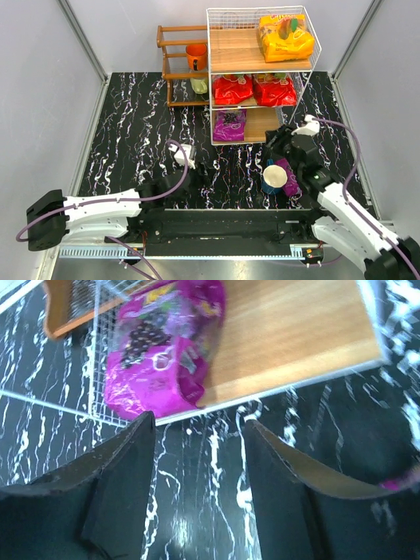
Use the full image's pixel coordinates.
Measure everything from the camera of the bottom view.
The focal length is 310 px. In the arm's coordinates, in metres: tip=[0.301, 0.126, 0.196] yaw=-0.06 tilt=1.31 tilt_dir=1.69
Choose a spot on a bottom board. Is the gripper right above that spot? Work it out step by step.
Bottom board: at (301, 326)
Spot straight below the gripper: (307, 467)
Error right in the image ≈ 0.017 m
Error up in the image ≈ 0.138 m
Image right, in the arm's axes = (cos(yaw), sin(yaw)) = (cos(-0.06), sin(-0.06)) = (0.998, -0.060)
Image up, in the arm's axes = (-sin(yaw), cos(yaw)) = (0.060, 0.998)
Move = error right × image right + error up × image up = 0.017 × (0.998, -0.060) + 0.138 × (0.060, 0.998) = (0.025, 0.137) m
Target = tip + move = (0.301, 0.126) + (0.025, 0.137) = (0.326, 0.263) m
Distance to move = √(0.025² + 0.137²) = 0.139 m
Lined up (within 0.02 m)? 0.139 ≥ 0.02, so no
